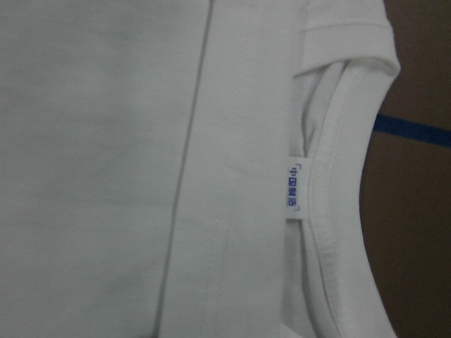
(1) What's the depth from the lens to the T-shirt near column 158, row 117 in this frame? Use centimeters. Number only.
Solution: 14.0
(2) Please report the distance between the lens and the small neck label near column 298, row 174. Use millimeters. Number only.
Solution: 156
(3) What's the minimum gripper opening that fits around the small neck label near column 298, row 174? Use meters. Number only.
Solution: 0.011
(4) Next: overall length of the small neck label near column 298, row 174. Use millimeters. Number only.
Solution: 29
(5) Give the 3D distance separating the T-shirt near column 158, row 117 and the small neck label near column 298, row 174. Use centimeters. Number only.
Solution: 7.0
